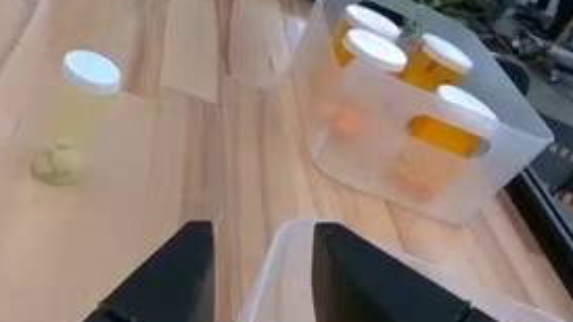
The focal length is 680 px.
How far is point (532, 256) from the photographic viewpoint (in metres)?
0.507

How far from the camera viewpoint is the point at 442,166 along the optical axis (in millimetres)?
454

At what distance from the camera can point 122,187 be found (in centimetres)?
34.4

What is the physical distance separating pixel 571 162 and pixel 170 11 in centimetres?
358.6

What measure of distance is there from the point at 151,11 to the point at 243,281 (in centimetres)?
28.3

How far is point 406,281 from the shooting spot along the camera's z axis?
0.276 ft

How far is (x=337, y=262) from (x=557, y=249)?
464 mm

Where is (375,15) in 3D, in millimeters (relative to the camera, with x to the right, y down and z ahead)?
(69, -116, 546)

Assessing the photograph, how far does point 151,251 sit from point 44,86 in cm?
13.2

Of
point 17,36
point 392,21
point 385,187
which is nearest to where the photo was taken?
point 17,36

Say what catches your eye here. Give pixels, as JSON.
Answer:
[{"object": "clear bin", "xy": [421, 118]}]

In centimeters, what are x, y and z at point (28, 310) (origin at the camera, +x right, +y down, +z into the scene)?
(-10.1, 5.8, 25.6)

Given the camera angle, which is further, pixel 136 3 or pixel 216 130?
pixel 136 3

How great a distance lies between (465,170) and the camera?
0.458 metres

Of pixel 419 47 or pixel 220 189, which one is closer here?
pixel 220 189

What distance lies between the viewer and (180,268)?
8.7 cm

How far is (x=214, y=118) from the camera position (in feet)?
1.457

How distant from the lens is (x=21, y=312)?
0.254m
